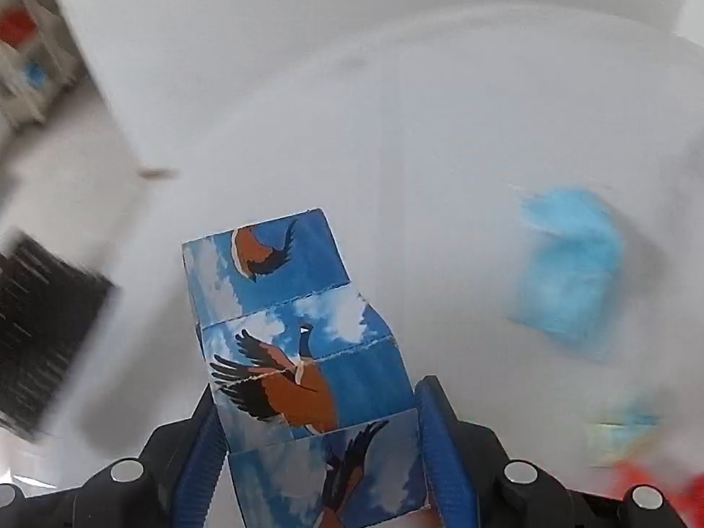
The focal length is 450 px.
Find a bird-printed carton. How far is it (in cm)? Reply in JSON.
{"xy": [305, 366], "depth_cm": 10.9}
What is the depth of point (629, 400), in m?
0.250
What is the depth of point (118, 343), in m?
0.321
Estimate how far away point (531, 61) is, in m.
0.460
